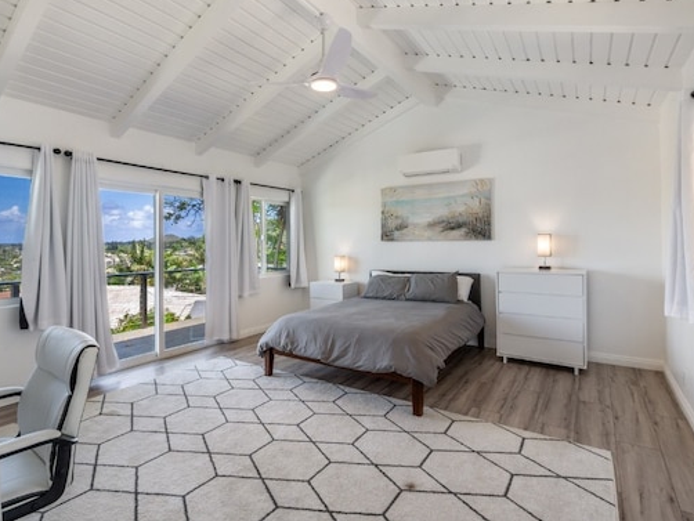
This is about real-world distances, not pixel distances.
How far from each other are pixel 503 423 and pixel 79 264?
12.7ft

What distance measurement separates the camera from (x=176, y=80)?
3.66 meters

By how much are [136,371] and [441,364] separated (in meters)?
3.09

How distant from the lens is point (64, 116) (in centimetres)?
354

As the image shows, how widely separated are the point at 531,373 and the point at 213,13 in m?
4.30

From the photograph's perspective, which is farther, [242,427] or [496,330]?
[496,330]

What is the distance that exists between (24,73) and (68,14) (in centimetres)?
77

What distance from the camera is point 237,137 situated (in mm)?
4980

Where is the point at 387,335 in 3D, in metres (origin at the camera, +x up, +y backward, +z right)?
(-0.60, -3.24, 0.32)

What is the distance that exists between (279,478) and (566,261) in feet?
12.5

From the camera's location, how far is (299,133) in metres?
5.22

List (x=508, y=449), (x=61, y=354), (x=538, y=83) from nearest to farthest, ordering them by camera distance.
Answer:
1. (x=61, y=354)
2. (x=508, y=449)
3. (x=538, y=83)

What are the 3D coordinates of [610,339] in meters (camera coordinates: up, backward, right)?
(-0.83, -4.34, 2.77)

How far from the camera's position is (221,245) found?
16.4 ft

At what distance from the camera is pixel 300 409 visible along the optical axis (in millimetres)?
3150

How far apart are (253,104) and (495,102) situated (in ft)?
9.43

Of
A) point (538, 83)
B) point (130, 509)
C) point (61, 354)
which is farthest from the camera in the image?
point (538, 83)

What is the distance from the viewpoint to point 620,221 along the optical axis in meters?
4.24

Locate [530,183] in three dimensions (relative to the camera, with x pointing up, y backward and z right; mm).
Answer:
(910, -4655, 2119)

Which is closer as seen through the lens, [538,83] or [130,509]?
[130,509]

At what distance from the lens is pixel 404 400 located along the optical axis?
336 centimetres

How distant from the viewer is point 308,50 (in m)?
3.73

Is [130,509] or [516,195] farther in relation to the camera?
[516,195]
